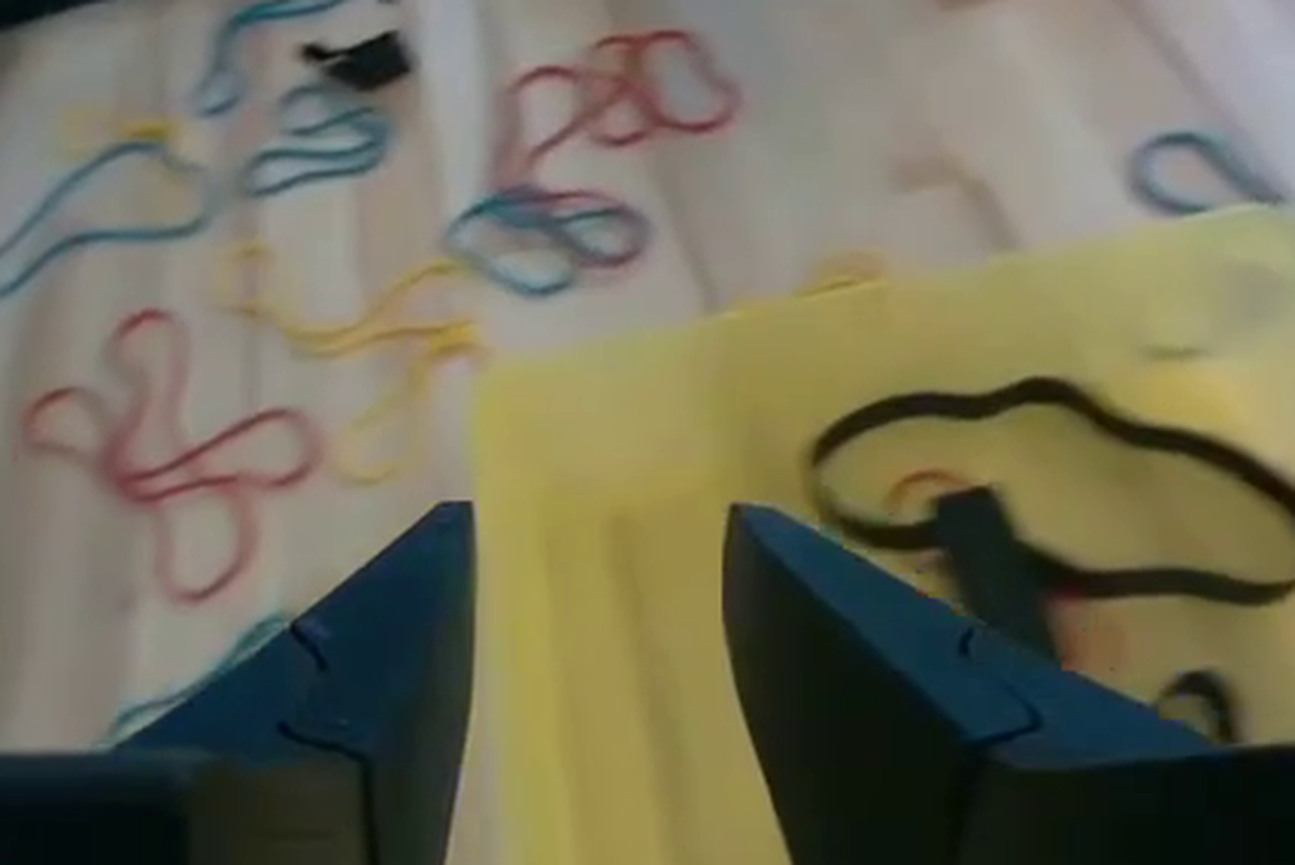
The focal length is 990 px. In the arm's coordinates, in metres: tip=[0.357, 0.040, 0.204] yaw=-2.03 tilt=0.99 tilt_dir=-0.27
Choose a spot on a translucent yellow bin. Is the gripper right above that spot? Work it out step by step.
Translucent yellow bin: at (1211, 317)
Going straight down, the gripper lands at: (762, 860)
Offset right in the picture ≈ 0.163 m
Offset up in the picture ≈ 0.152 m
Picture right, in the arm's axes = (cos(yaw), sin(yaw)) = (cos(-2.03), sin(-2.03)) = (-0.443, -0.896)
Picture up, in the arm's axes = (-sin(yaw), cos(yaw)) = (0.896, -0.443)
Move = offset right × picture right + offset up × picture up = 0.163 × (-0.443, -0.896) + 0.152 × (0.896, -0.443) = (0.064, -0.213) m
Goal = tip + move = (0.357, 0.040) + (0.064, -0.213) = (0.421, -0.173) m
Distance to move = √(0.064² + (-0.213)²) = 0.222 m
Lined up (within 0.02 m)? 0.222 ≥ 0.02, so no
